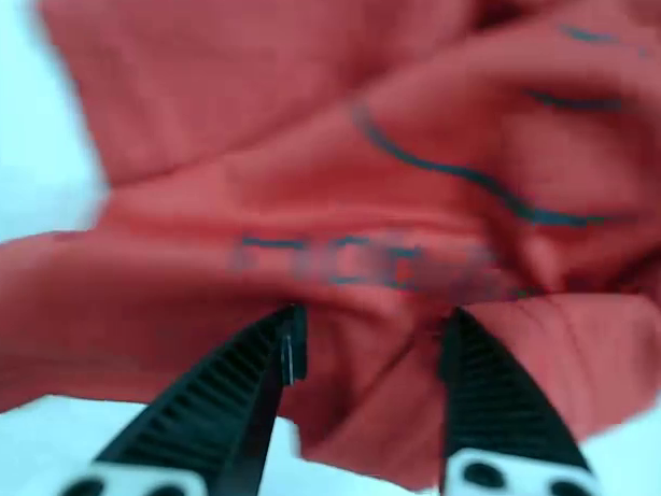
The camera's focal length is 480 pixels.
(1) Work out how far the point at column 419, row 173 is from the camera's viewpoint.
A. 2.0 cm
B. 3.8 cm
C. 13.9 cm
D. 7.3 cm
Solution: C
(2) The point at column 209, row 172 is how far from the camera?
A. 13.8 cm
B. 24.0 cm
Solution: A
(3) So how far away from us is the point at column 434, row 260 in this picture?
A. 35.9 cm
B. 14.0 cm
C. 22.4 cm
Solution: B
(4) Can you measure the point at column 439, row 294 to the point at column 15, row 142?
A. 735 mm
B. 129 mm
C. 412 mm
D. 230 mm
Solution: B
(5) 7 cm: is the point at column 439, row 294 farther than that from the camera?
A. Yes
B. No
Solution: A
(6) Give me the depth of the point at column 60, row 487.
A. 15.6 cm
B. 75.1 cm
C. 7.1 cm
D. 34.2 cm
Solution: C
